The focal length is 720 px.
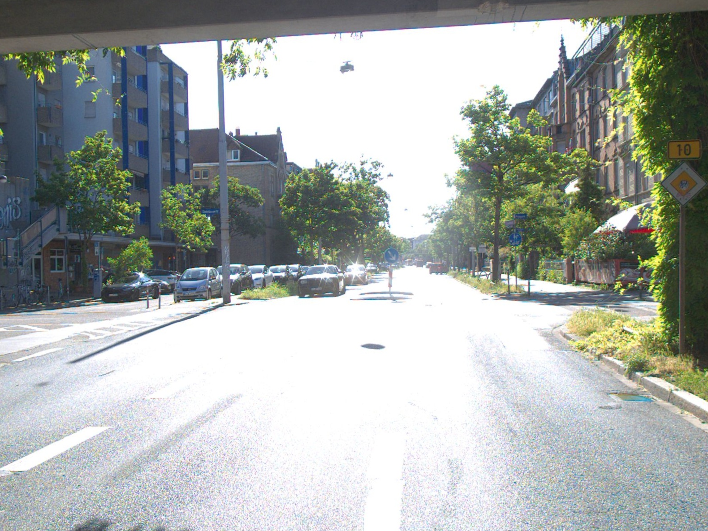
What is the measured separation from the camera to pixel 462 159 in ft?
130

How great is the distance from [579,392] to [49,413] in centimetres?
604

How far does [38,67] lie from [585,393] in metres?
9.02

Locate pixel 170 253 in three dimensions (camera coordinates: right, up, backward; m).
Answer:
(-18.30, 1.16, -71.74)

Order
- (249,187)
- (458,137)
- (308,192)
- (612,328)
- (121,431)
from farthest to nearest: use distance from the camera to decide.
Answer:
(249,187), (308,192), (458,137), (612,328), (121,431)

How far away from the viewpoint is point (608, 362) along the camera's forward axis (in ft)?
36.8

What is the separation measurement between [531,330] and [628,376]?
536 centimetres

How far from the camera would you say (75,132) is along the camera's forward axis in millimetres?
58529

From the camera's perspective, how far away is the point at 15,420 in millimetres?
7351

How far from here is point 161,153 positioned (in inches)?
2749

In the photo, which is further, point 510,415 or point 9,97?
point 9,97

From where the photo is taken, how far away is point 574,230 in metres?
45.2

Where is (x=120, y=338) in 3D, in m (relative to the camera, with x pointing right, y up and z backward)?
(-5.03, -1.50, -15.43)

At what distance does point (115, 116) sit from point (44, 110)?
6889 mm

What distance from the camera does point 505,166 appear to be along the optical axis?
129 feet

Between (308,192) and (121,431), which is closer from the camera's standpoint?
(121,431)

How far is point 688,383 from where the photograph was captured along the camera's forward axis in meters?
8.45

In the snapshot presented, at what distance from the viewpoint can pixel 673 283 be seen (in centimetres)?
1065

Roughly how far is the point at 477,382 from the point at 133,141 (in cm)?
5866

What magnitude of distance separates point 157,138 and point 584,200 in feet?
133

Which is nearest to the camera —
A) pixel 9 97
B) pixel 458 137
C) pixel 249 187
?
pixel 458 137

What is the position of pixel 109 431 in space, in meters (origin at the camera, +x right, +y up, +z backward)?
(-2.28, -1.48, -6.68)

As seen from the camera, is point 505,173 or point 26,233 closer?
point 26,233
